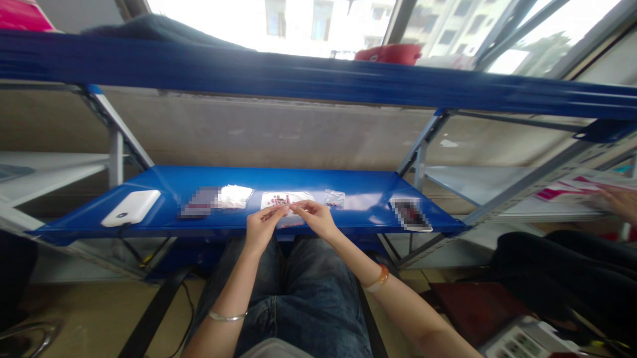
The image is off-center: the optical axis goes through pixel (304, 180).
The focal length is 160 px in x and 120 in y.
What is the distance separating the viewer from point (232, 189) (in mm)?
519

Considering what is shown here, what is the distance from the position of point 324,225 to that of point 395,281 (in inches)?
6.39

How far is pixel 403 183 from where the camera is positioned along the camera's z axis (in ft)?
2.657

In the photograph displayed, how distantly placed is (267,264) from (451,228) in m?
0.573

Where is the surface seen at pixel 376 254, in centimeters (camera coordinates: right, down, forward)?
(19.1, 26.2, 42.1)

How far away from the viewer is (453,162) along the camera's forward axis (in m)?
1.024

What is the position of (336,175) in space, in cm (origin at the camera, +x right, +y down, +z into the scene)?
(15.6, -3.1, 75.7)

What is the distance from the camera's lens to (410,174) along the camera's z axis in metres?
0.773

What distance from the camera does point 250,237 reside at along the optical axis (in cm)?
28.9

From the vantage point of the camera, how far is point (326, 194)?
56.5 cm

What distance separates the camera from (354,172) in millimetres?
786

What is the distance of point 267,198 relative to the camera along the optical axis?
20.42 inches

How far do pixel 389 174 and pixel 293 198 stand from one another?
538mm

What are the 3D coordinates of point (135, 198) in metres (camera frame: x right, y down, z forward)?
(-0.469, 0.068, 0.442)

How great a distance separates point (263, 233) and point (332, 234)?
5.00 inches

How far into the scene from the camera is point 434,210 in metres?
0.551
